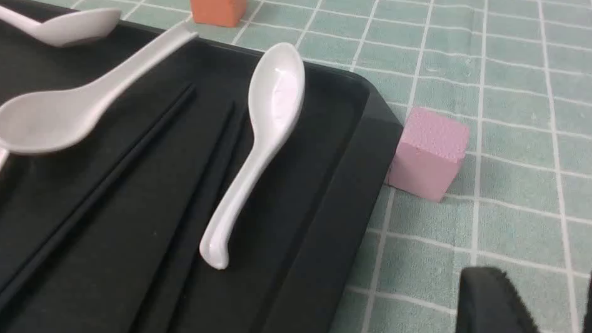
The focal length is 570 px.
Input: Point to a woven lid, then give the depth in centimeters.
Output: Not visible.
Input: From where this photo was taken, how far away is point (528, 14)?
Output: 47.7 centimetres.
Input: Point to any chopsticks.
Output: (94, 188)
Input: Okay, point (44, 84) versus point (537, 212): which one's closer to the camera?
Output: Point (537, 212).
